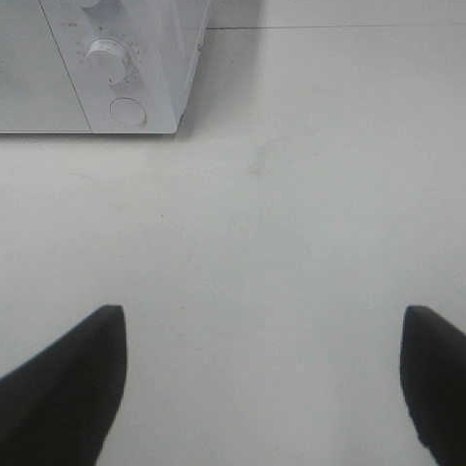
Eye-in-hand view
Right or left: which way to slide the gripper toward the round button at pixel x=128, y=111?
left
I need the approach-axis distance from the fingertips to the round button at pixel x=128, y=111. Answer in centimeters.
approx. 41.0 cm
